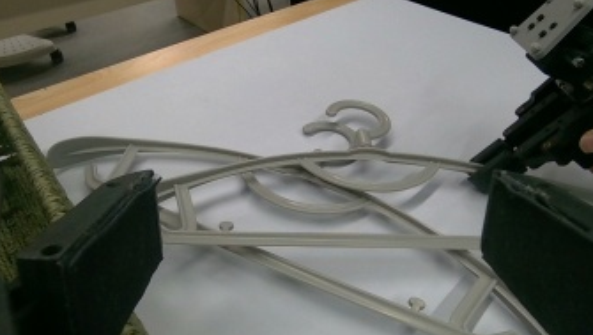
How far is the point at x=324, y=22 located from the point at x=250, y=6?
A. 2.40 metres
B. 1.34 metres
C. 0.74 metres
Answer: B
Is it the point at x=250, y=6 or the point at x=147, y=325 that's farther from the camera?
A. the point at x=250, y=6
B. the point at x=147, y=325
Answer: A
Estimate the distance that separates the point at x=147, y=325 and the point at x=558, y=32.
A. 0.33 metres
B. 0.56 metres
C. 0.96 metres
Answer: A
